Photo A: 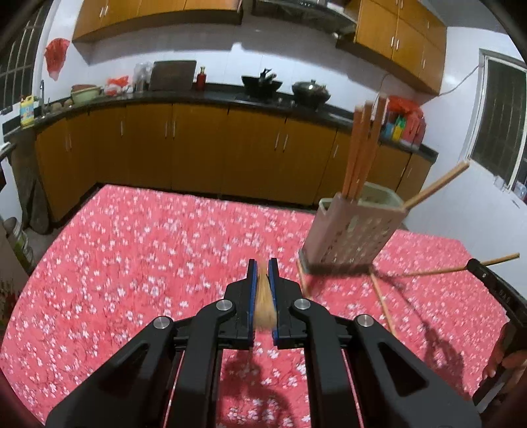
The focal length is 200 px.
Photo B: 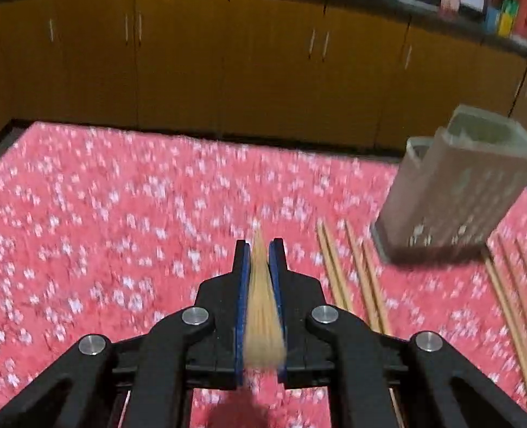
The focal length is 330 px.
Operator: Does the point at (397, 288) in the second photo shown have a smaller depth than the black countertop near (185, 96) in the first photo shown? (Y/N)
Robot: Y
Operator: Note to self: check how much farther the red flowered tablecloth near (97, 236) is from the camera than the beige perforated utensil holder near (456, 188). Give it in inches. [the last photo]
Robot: Around 1.5 in
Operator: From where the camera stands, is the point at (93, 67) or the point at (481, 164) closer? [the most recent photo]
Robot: The point at (481, 164)
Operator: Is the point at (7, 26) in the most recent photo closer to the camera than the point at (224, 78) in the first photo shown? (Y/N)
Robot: Y
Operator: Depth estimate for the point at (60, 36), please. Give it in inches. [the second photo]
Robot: Around 43.2 in
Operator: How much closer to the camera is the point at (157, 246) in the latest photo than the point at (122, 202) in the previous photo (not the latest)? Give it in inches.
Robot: 2.5 in
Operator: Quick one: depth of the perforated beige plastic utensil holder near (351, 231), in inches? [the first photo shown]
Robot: Around 10.1 in
